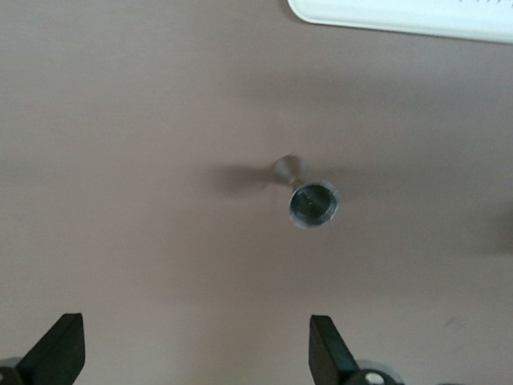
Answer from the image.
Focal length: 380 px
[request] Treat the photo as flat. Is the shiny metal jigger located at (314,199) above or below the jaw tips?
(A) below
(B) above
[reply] (B) above
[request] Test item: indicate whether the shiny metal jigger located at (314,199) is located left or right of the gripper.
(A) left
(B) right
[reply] (B) right
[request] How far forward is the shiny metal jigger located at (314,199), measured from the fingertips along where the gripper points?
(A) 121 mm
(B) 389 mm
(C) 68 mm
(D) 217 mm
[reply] (D) 217 mm
